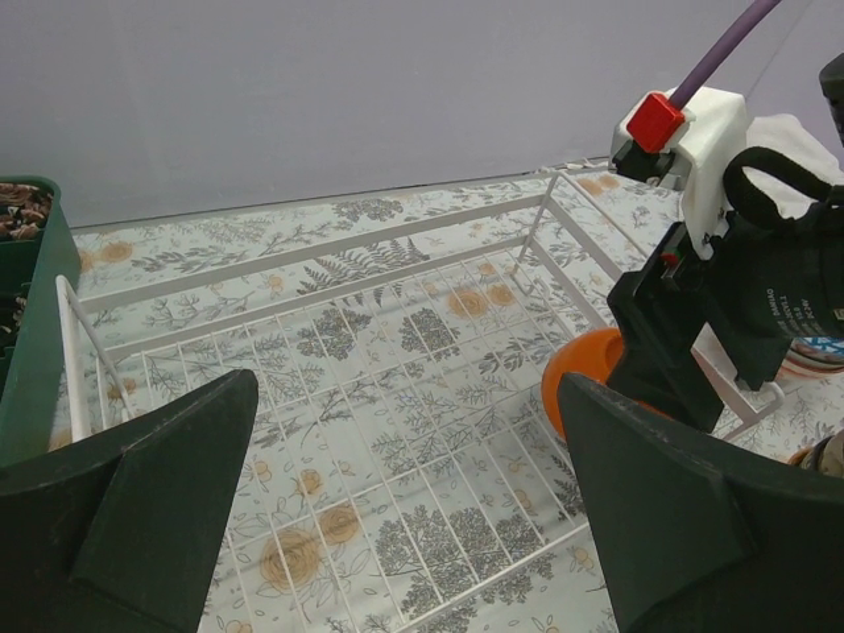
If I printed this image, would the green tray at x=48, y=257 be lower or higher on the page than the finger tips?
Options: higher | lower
higher
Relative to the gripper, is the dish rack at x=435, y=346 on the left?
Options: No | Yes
No
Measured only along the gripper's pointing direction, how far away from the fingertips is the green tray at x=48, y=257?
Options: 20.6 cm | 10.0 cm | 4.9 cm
20.6 cm
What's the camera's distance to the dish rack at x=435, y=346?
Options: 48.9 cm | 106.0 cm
48.9 cm
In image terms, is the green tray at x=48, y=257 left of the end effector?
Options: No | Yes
Yes
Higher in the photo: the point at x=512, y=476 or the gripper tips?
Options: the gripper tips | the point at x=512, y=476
the gripper tips
